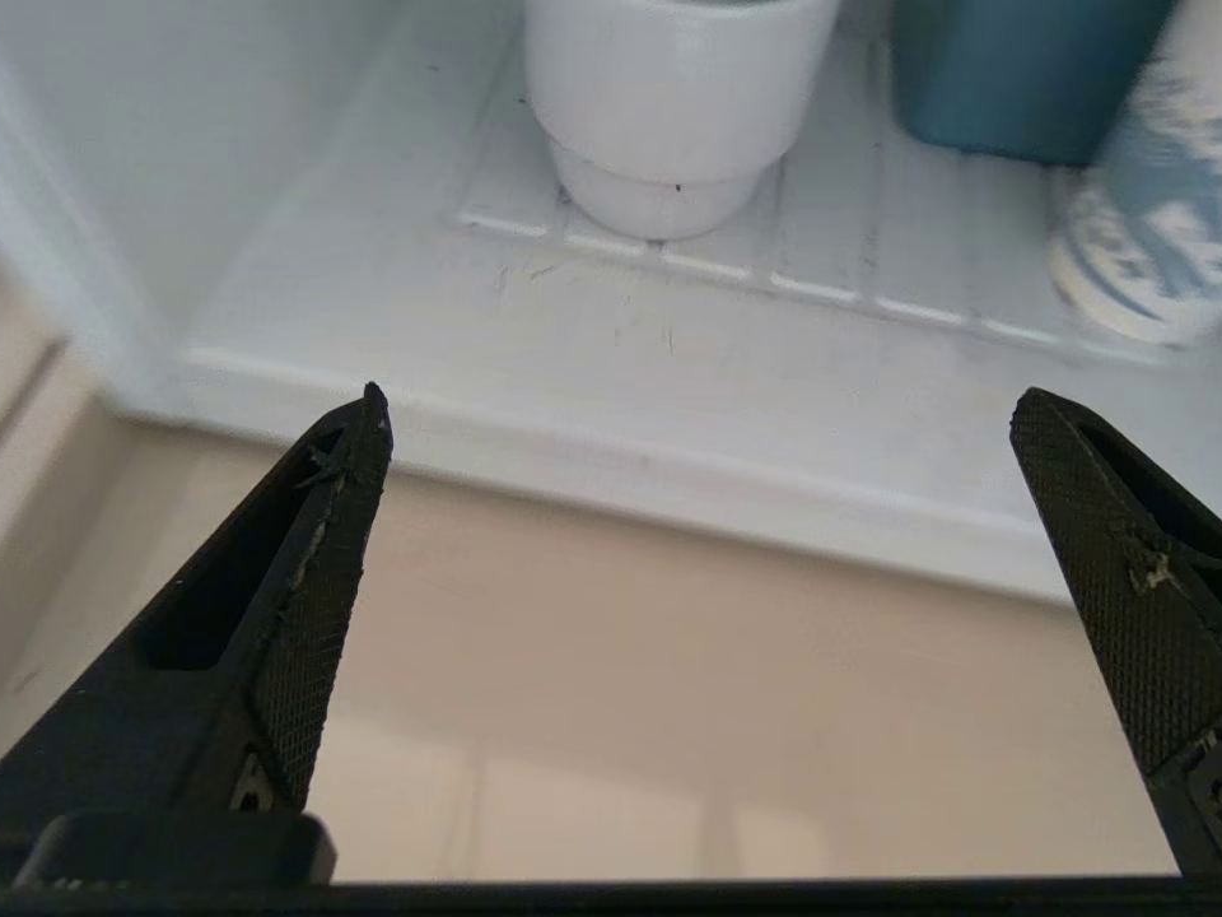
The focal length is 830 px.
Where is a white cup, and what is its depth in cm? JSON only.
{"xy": [671, 80], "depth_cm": 20.1}
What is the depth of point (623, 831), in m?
0.213
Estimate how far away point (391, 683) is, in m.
0.227
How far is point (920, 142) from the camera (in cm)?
27.4
